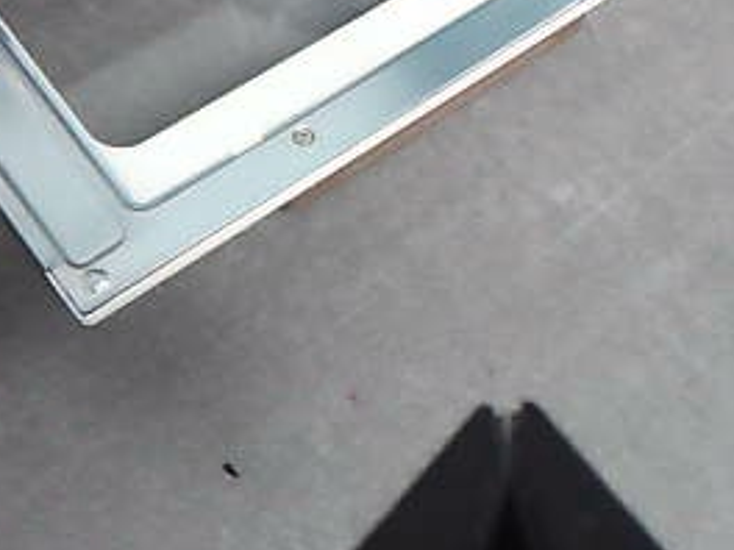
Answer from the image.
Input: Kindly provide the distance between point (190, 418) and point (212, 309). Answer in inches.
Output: 1.4 inches
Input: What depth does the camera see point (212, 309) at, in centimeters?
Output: 42.2 centimeters
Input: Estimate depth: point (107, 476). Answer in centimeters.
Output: 40.1 centimeters
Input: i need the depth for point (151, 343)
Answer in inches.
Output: 16.4 inches
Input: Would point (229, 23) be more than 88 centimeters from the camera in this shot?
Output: no
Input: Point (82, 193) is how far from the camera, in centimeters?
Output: 38.4 centimeters
